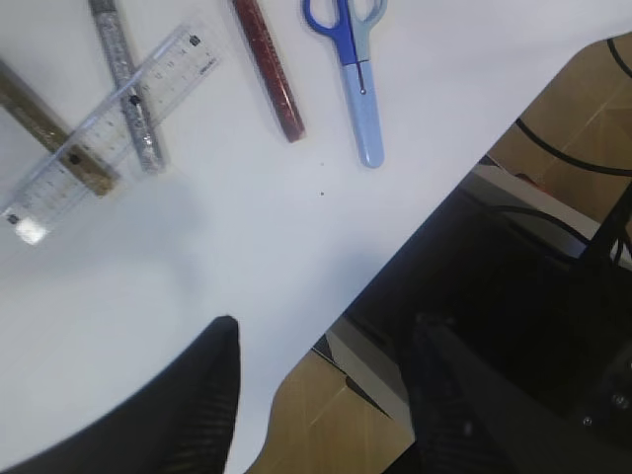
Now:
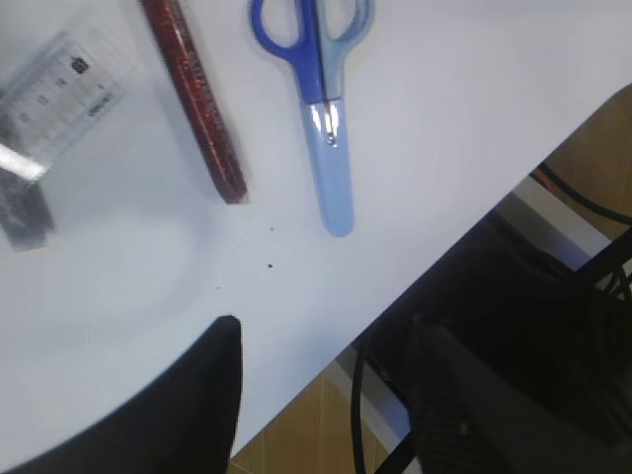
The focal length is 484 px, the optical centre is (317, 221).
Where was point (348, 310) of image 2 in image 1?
[382, 230]
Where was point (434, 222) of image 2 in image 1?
[445, 157]
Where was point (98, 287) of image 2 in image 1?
[198, 205]
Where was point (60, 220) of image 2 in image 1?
[175, 153]
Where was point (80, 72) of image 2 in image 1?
[195, 45]
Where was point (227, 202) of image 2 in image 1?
[290, 141]
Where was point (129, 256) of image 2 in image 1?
[220, 181]
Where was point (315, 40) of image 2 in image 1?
[348, 21]
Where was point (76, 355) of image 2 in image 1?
[180, 260]
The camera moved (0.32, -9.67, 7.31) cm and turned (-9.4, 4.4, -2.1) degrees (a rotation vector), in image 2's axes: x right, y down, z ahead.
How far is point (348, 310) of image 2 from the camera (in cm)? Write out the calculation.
In image 1: (382, 230)
Lens distortion: small
Corrected for the turn = (382, 230) rotated by (9.4, -4.4, 2.1) degrees = (346, 152)
Parallax in y = 152 − 310 = -158 px
Pixels from centre = 152 − 221 = -69 px
Depth = (focal length × move down − pixels from centre × move ahead) / parallax = (484 × (-9.67) − (-69) × 7.31) / (-158) = (-4680.28 − (-504.39)) / (-158) = -4175.89 / (-158) = 26.4 cm
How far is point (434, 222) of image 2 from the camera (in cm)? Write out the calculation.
In image 1: (445, 157)
Lens distortion: small
Corrected for the turn = (445, 157) rotated by (9.4, -4.4, 2.1) degrees = (413, 80)
Parallax in y = 80 − 222 = -142 px
Pixels from centre = 80 − 221 = -141 px
Depth = (focal length × move down − pixels from centre × move ahead) / parallax = (484 × (-9.67) − (-141) × 7.31) / (-142) = (-4680.28 − (-1030.71)) / (-142) = -3649.57 / (-142) = 25.7 cm
